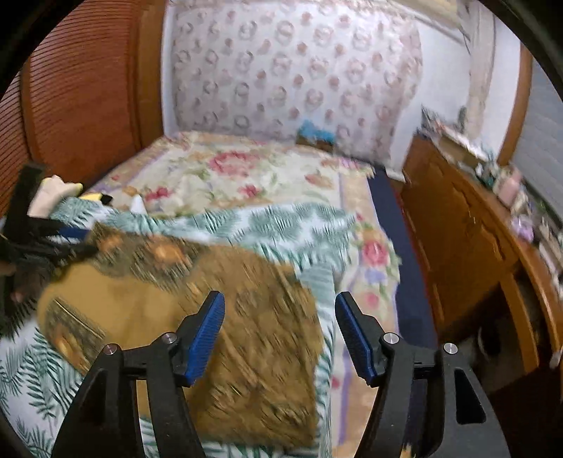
### Need to know if pixel (430, 258) is further from the camera than pixel (463, 286).
[1] No [2] Yes
[2] Yes

### Please determine how far apart pixel (430, 258) and pixel (463, 286) are.
[1] 339 centimetres [2] 82 centimetres [3] 41 centimetres [4] 167 centimetres
[3] 41 centimetres

### what is distance of pixel (393, 199) to the camera
[1] 71 centimetres [2] 118 centimetres
[2] 118 centimetres

